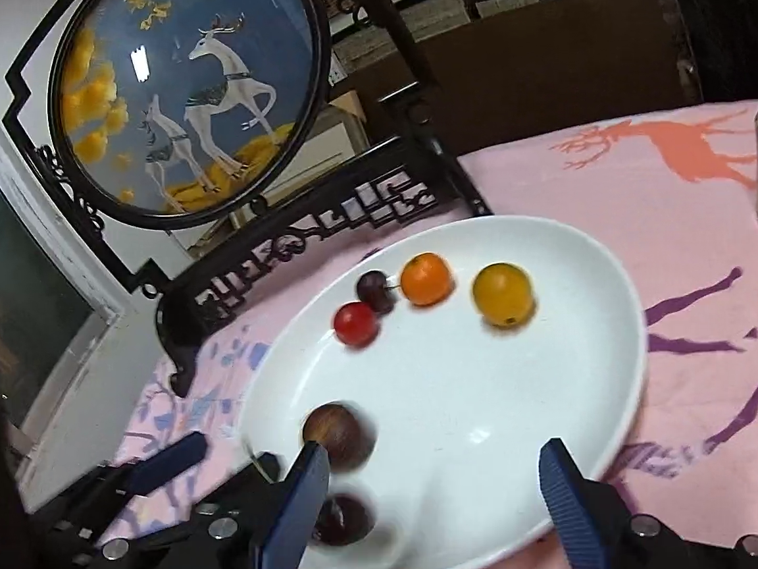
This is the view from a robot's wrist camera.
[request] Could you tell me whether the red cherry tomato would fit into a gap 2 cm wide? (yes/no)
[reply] no
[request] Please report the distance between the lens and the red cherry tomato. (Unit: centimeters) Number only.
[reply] 27.8
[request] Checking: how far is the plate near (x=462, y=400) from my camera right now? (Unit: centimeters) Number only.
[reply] 22.1
